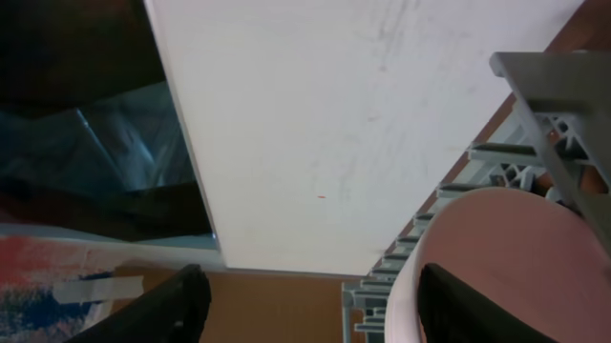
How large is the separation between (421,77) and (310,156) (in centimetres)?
16.9

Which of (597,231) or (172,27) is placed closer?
(597,231)

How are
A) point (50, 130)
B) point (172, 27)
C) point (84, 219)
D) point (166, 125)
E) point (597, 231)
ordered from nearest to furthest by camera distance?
point (597, 231)
point (172, 27)
point (166, 125)
point (50, 130)
point (84, 219)

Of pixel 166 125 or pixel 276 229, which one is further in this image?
pixel 276 229

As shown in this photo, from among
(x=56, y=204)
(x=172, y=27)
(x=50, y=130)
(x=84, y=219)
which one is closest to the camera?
(x=172, y=27)

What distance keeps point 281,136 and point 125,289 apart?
58.1cm

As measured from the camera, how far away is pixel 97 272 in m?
0.711

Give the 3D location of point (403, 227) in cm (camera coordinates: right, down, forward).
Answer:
(17.0, 9.9, 55.2)

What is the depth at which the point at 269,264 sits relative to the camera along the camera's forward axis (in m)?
0.725

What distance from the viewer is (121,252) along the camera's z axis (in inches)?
29.23

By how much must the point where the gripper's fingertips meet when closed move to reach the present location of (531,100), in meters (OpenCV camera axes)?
(0.122, -0.072, 0.071)

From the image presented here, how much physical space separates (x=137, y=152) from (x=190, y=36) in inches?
11.24

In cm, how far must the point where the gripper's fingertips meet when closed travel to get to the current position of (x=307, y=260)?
62.4

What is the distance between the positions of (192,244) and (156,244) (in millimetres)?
89

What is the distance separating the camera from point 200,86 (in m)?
0.332

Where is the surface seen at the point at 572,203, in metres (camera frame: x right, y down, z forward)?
(0.117, 0.014, 0.136)

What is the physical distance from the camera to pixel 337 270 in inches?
28.77

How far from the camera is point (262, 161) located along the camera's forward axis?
425 millimetres

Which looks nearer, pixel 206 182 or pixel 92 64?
pixel 92 64

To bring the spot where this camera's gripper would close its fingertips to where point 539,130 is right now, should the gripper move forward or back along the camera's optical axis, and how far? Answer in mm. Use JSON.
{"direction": "forward", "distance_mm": 59}

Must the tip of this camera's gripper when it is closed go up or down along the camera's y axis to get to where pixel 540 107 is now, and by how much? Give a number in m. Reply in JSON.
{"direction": "up", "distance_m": 0.068}

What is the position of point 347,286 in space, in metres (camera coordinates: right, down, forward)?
(0.071, 0.210, 0.568)

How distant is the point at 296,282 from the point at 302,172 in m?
0.403

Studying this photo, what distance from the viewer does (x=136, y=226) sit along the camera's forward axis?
732 mm

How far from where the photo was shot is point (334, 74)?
310 millimetres

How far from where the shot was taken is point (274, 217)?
0.548 m

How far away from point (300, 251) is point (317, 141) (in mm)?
339
